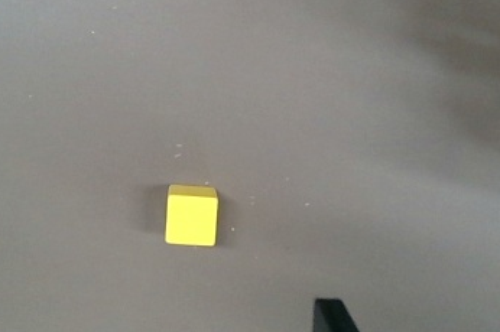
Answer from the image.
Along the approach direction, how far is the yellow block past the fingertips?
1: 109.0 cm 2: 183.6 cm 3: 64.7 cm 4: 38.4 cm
4: 38.4 cm
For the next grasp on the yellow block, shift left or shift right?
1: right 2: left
1: right
